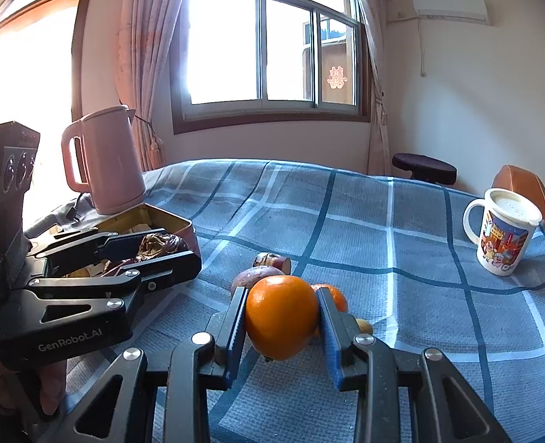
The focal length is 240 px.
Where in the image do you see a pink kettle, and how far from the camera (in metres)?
(105, 164), 0.399 metres

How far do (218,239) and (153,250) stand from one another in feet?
0.56

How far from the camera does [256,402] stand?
0.408 ft

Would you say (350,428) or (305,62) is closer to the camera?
(350,428)

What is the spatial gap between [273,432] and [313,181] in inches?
14.24

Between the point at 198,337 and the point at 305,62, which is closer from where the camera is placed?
the point at 198,337

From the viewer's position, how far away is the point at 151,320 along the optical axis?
186mm

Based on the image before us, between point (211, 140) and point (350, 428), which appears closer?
point (350, 428)

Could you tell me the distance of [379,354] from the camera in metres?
0.06

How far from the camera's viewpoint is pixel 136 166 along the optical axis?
1.512 feet

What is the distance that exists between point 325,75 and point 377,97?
0.61 m

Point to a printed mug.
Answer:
(504, 233)

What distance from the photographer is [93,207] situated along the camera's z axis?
465 mm

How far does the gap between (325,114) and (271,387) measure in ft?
6.18

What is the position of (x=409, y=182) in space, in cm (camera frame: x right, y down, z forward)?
(23.0, -6.8, 34.5)

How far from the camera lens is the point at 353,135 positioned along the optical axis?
197.4cm

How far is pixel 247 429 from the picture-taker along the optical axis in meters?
0.10

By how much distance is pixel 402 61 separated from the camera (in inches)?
67.91

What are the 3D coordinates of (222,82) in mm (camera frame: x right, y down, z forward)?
(-311, -856, 1246)
